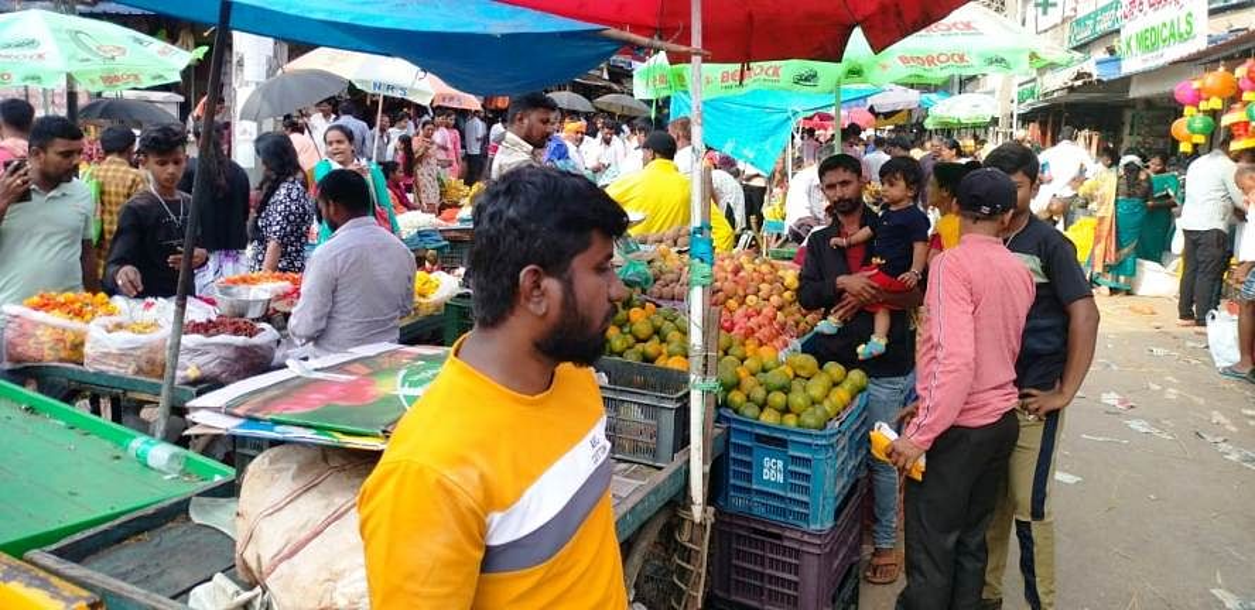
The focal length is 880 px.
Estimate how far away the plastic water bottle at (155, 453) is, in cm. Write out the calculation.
Edge pixels: (128, 444), (183, 465)
Actual span ≈ 20.6 cm
Span in pixels = sqrt((183 - 128)^2 + (465 - 444)^2) = 59 px
Depth = focal length * actual span / span in pixels = 880 * 20.6 / 59 = 307.3 cm
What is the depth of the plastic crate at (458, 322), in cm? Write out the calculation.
Edge pixels: (452, 297), (453, 343)
Actual span ≈ 29.0 cm
Span in pixels = sqrt((453 - 452)^2 + (343 - 297)^2) = 46 px
Depth = focal length * actual span / span in pixels = 880 * 29.0 / 46 = 554.8 cm
